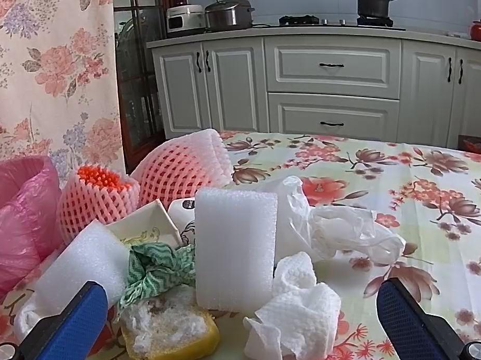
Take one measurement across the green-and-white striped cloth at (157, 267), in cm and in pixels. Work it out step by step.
Real span ~ 3.9 cm
Opposite edges: (157, 241), (157, 296)
Apparent span = 296 - 241 = 55 px
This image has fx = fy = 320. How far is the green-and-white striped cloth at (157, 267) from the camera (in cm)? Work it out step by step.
Depth = focal length * real span / apparent span = 320 * 3.9 / 55 = 22.7 cm
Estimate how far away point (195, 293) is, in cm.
21.4
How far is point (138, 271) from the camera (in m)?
0.219
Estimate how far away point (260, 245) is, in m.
0.200
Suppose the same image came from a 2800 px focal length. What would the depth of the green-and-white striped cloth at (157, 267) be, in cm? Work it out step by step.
Depth = focal length * real span / apparent span = 2800 * 3.9 / 55 = 198.5 cm
